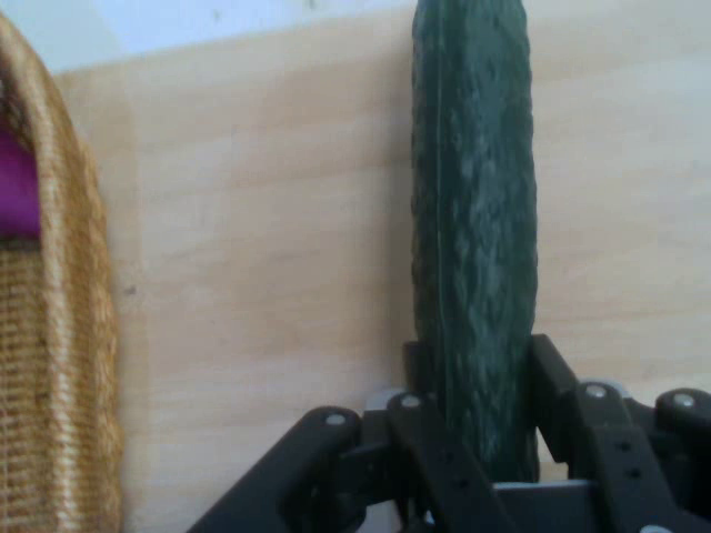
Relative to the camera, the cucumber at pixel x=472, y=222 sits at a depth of 17.1 cm.
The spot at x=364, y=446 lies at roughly 13.2 cm from the camera.
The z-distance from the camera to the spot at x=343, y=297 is 25.9 cm.
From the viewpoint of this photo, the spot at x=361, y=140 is 27.2 cm away.
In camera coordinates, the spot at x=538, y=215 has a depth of 25.5 cm.
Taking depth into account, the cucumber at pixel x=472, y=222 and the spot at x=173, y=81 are 17.5 cm apart.
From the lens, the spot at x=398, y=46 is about 27.9 cm away.
